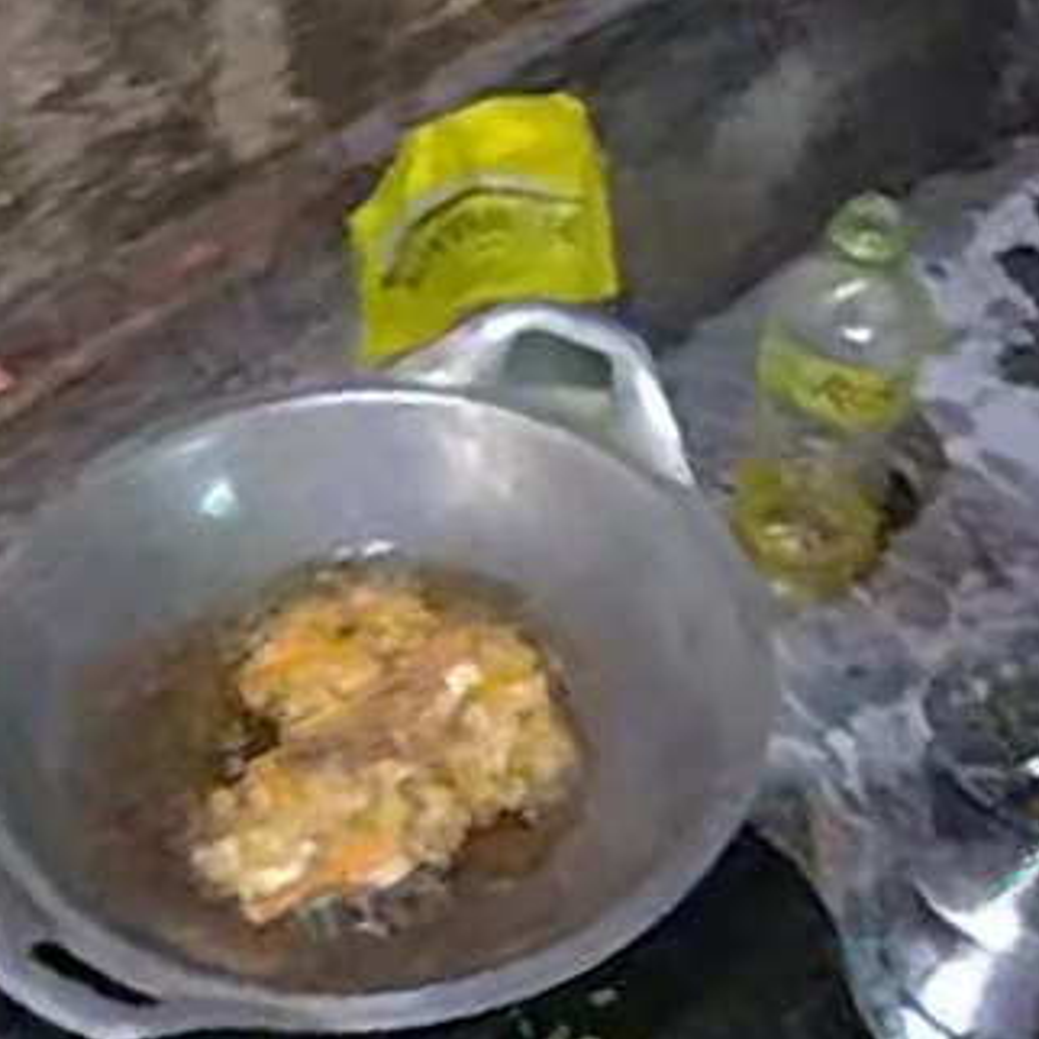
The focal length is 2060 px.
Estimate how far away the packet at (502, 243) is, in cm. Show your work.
Opposite edges: (348, 254), (610, 187)
True size ≈ 13.9 cm
Apparent size = √((610 - 348)² + (254 - 187)²) = 270 px
Distance = focal length · true size / apparent size = 2060 · 13.9 / 270 = 106.1 cm
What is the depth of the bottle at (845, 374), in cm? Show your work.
Opposite edges: (883, 195), (784, 599)
True size ≈ 20.7 cm
Apparent size = √((883 - 784)² + (599 - 195)²) = 416 px
Distance = focal length · true size / apparent size = 2060 · 20.7 / 416 = 102.5 cm
